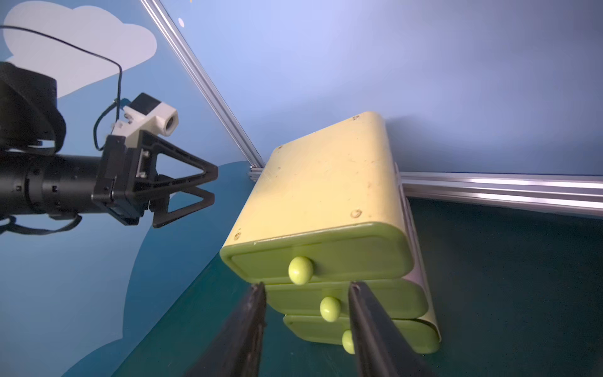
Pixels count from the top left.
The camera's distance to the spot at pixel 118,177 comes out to 7.8 in.
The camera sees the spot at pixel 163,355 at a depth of 18.4 in.
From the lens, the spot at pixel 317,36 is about 14.7 in away.
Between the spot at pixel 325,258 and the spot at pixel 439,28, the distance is 11.9 in.
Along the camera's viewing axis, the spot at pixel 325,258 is 7.7 in out.
